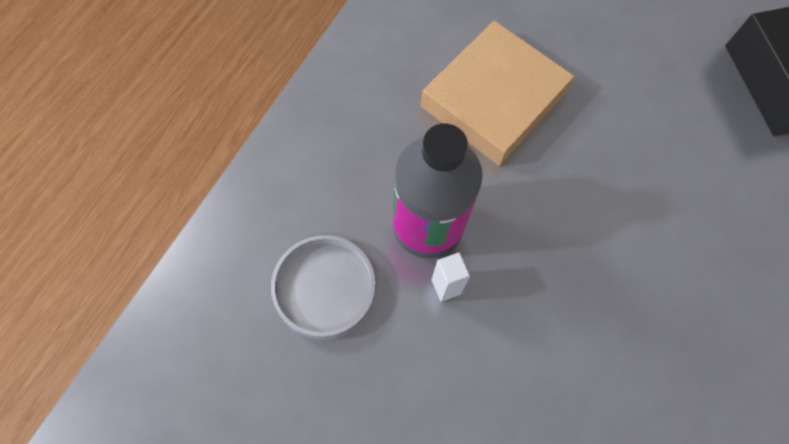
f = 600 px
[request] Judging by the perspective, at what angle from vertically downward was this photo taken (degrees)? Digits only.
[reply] 21
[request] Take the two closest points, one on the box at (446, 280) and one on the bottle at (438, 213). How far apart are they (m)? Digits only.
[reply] 0.017
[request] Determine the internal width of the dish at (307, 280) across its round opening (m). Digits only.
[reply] 0.081
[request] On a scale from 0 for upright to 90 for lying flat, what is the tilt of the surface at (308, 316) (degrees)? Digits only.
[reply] 90
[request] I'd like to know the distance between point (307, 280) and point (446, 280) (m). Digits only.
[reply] 0.127
